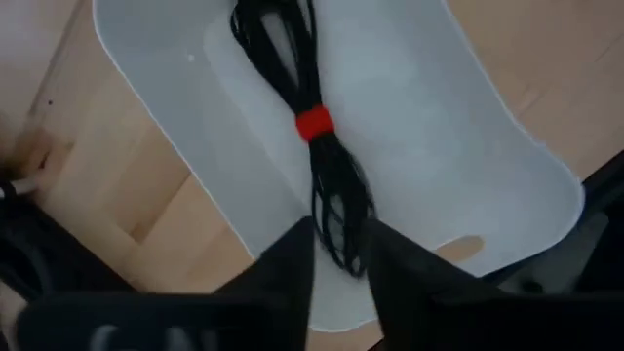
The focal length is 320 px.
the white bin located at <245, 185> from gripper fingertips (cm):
10.6
